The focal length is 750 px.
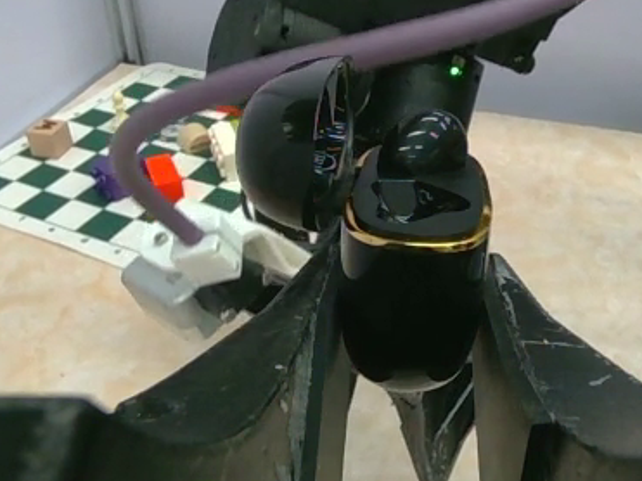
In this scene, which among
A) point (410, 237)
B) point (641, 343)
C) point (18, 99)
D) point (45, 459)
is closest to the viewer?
point (45, 459)

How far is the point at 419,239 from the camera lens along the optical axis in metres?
0.102

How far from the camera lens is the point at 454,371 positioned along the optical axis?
0.386ft

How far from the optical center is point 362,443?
0.501 meters

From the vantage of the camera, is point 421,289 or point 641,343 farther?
point 641,343

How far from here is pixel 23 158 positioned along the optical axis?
80.2cm

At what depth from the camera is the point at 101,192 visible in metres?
0.744

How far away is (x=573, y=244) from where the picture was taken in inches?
25.46

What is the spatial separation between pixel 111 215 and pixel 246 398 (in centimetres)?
65.9

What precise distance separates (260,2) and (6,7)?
639 millimetres

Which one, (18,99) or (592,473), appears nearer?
(592,473)

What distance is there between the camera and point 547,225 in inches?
26.36

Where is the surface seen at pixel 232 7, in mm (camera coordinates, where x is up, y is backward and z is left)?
(94, -299, 35)

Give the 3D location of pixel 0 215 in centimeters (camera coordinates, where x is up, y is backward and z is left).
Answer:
(2.5, -72.2, 29.0)

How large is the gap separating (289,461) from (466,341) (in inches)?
1.74

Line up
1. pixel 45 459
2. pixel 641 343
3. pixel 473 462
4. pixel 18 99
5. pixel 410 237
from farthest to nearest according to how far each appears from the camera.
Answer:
pixel 18 99
pixel 641 343
pixel 473 462
pixel 410 237
pixel 45 459

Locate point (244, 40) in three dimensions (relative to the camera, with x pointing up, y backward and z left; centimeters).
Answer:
(7.6, -28.5, 2.8)

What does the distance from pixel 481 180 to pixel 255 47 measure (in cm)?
18.5

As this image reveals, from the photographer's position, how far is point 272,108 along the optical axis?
0.107 metres

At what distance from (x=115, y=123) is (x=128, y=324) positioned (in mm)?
325

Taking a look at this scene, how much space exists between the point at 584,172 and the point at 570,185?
0.102 feet

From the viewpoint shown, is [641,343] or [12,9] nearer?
[641,343]

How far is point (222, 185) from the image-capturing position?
740 mm
